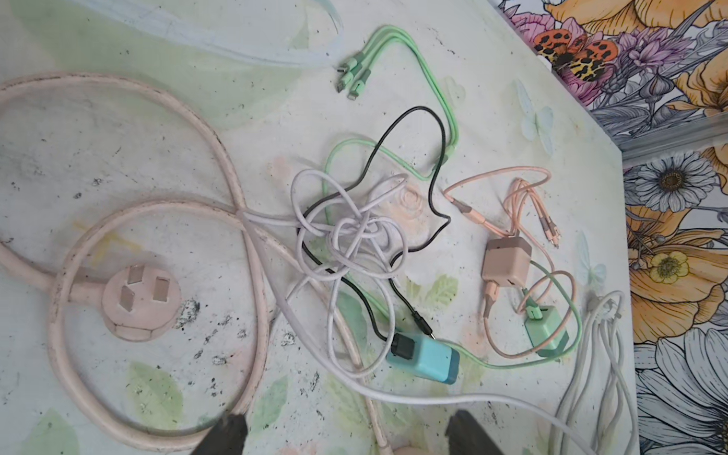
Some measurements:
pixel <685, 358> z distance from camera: 65 cm.
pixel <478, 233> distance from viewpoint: 41 cm.
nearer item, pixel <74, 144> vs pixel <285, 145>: Pixel <74, 144>.
